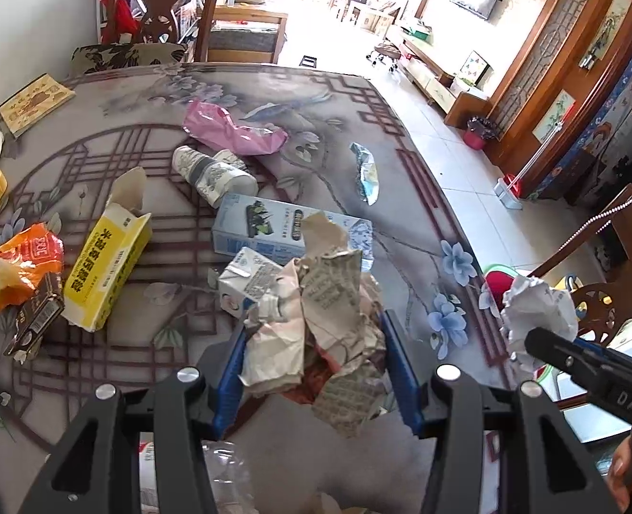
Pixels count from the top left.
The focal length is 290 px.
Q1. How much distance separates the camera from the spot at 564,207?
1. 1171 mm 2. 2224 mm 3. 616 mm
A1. 2. 2224 mm

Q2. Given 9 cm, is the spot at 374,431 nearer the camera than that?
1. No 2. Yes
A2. 1. No

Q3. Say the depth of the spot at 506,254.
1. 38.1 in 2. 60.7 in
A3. 2. 60.7 in

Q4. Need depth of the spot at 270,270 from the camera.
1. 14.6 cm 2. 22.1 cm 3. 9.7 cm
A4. 2. 22.1 cm

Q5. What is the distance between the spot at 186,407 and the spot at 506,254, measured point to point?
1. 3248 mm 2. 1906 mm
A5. 2. 1906 mm

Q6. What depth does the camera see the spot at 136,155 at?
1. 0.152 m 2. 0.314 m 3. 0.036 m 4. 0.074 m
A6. 2. 0.314 m

